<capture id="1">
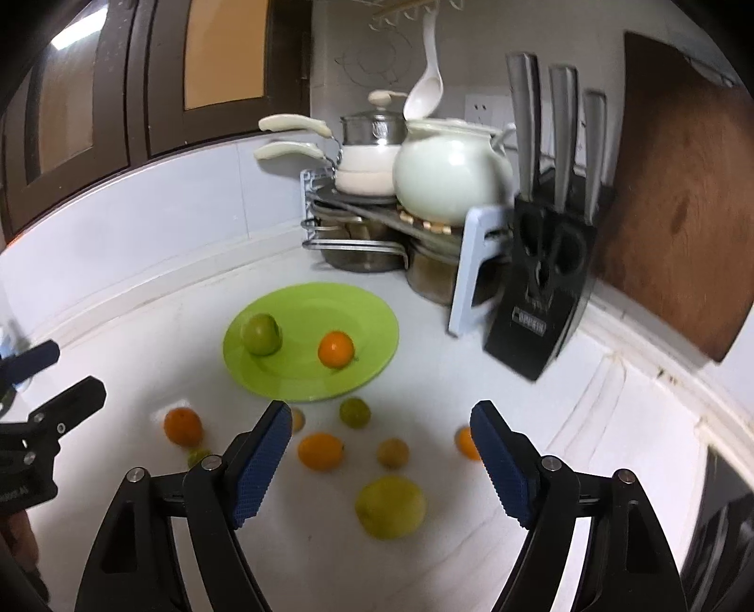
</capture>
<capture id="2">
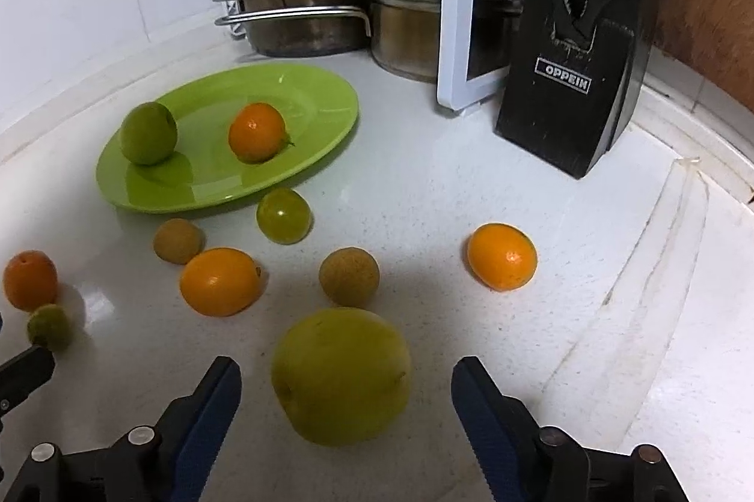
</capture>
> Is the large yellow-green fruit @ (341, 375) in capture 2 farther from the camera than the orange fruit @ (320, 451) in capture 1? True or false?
False
